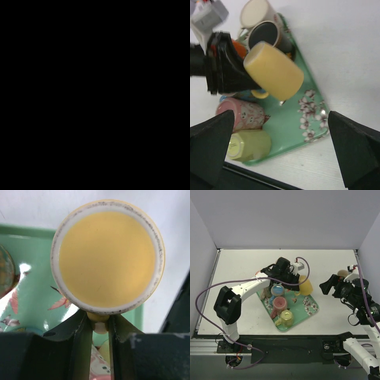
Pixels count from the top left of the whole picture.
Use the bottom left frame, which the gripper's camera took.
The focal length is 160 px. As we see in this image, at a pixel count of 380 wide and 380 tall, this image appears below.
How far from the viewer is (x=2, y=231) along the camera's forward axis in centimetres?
22.8

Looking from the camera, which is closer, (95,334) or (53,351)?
(53,351)

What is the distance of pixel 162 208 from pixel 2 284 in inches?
13.35

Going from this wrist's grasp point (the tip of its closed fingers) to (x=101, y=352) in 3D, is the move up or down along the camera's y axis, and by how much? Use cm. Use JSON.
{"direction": "down", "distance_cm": 10.7}

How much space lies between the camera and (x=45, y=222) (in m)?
0.253

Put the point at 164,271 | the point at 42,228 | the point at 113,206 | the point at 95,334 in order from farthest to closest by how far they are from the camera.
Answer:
the point at 164,271
the point at 95,334
the point at 42,228
the point at 113,206

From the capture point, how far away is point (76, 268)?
0.244ft

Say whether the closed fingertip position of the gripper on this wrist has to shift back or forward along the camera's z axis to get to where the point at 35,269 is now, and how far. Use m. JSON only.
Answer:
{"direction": "forward", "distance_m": 0.100}

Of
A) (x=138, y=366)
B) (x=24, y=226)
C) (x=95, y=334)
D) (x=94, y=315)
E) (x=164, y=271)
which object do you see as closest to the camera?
(x=138, y=366)

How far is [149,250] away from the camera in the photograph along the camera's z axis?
7.2cm

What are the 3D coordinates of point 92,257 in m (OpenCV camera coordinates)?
(-0.001, -0.013, 0.073)

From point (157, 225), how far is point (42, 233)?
9.37 inches

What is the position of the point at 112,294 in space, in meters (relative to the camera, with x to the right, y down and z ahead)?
(0.008, 0.005, 0.075)

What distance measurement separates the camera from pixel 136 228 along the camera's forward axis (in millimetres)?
72

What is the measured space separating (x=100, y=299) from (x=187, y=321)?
1.311 feet

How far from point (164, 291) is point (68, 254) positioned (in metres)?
0.329

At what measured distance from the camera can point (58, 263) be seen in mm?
76

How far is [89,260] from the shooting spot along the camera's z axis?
0.241 feet

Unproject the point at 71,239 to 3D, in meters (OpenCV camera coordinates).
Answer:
(-0.011, -0.021, 0.073)

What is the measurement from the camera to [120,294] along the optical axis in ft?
0.247

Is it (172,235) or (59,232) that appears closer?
(59,232)

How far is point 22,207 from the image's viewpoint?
24.1 cm

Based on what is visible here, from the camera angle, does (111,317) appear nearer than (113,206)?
No

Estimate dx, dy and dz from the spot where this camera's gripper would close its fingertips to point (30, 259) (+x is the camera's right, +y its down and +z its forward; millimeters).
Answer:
(-104, -58, 97)

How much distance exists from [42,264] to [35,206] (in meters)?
0.091

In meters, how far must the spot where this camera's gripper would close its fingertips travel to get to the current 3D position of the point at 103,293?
0.076

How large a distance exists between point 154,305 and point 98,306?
0.988 feet
